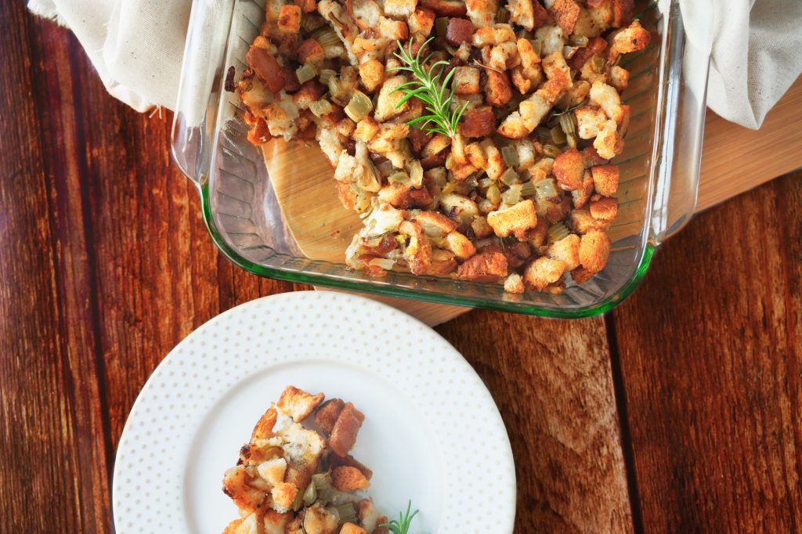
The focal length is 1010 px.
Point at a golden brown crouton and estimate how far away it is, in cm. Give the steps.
Location: (345, 430)
Opposite edges: (337, 455), (353, 405)
Span in pixels = sqrt((353 - 337)^2 + (455 - 405)^2) = 52 px
Real span: about 2.7 cm
Depth = focal length * real span / span in pixels = 1010 * 2.7 / 52 = 52.4 cm
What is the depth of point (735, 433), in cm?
55.2
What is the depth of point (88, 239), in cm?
56.8
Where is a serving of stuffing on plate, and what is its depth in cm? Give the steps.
Location: (303, 472)
Opposite edges: (284, 533), (323, 394)
Span in pixels = sqrt((323 - 284)^2 + (533 - 394)^2) = 144 px
Real span: about 7.4 cm
Depth = focal length * real span / span in pixels = 1010 * 7.4 / 144 = 51.9 cm
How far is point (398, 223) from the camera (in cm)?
46.4
